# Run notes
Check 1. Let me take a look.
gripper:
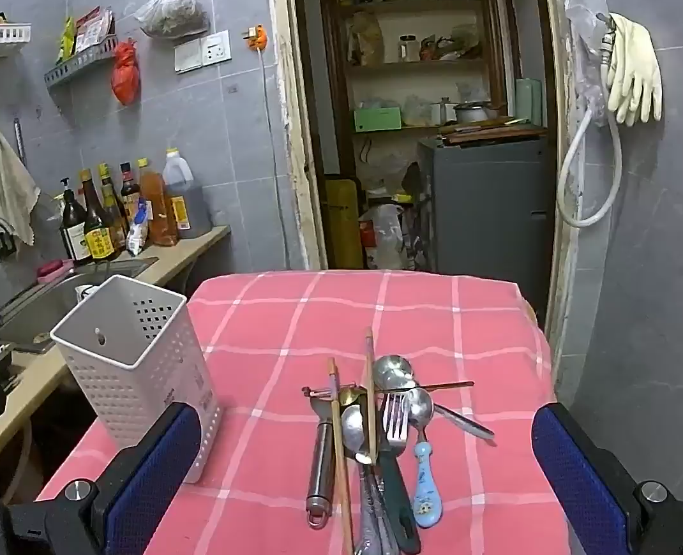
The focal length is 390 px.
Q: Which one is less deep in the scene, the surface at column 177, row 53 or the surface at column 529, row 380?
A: surface at column 529, row 380
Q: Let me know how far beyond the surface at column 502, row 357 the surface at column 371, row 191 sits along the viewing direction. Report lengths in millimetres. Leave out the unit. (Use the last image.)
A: 1830
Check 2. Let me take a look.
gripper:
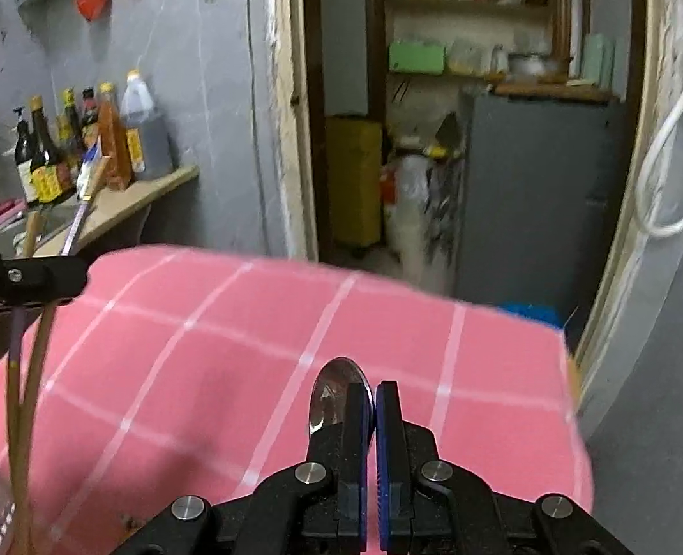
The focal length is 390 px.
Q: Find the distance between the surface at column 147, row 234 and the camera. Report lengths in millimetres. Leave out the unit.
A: 975
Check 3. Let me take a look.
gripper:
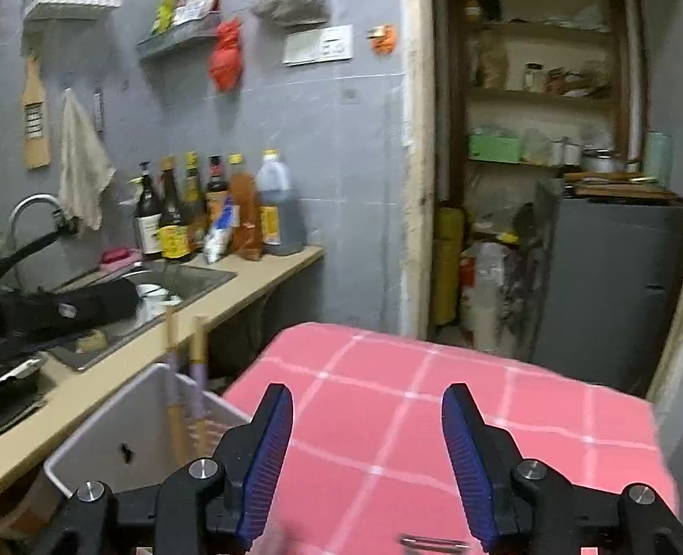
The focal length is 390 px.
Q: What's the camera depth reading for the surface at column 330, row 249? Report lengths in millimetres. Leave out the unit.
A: 993
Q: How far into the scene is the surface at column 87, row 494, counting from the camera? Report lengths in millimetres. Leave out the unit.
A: 62
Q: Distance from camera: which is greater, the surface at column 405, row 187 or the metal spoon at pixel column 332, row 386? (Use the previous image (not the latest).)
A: surface at column 405, row 187
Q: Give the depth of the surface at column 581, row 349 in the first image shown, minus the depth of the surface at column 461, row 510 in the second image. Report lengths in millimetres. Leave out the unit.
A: 982
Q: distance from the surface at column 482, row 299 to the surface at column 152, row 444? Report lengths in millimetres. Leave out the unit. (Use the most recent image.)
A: 1714
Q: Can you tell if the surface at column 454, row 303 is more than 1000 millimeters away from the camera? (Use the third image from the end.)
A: No
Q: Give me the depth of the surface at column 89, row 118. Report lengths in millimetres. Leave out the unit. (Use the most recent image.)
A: 819
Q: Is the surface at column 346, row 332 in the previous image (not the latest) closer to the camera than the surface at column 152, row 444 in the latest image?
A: No
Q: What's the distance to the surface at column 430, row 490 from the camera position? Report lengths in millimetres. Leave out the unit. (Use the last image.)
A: 315
